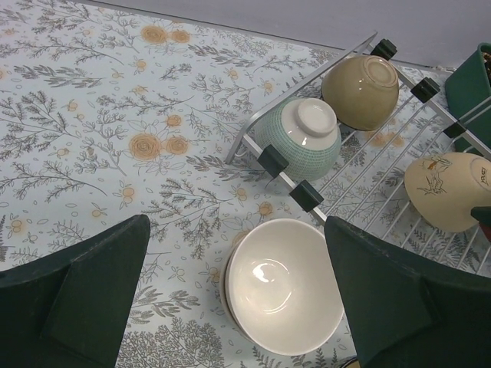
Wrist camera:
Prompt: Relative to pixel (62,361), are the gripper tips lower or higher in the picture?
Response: higher

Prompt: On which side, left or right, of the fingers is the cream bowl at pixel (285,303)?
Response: right

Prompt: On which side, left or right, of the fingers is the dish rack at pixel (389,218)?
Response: right

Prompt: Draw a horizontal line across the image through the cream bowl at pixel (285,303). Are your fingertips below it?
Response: no

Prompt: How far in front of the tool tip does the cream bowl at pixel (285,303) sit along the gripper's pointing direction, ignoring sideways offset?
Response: approximately 2.7 centimetres

